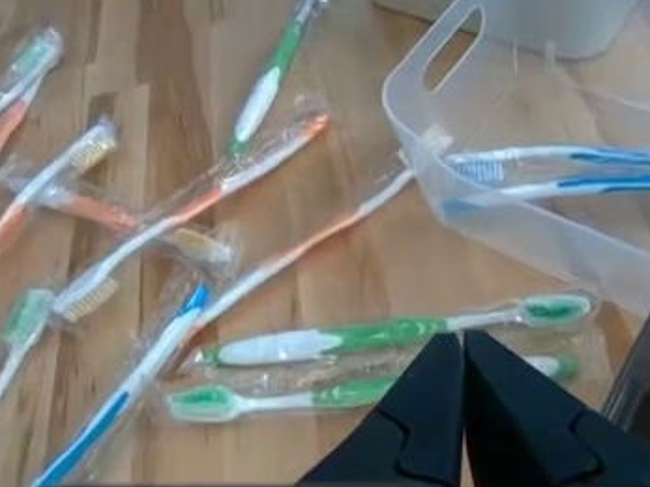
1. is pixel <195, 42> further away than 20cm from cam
Yes.
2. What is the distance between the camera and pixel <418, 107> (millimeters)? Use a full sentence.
Pixel <418, 107> appears at a camera distance of 295mm.
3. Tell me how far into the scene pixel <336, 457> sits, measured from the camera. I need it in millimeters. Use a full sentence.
Relative to the camera, pixel <336, 457> sits at a depth of 63mm.
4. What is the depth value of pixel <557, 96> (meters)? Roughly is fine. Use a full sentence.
The camera is separated from pixel <557, 96> by 0.34m.
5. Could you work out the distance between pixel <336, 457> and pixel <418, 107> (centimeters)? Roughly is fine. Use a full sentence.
The direct distance between pixel <336, 457> and pixel <418, 107> works out to 25cm.
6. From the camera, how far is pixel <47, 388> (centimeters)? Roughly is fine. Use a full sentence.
The distance between the lens and pixel <47, 388> is 32cm.
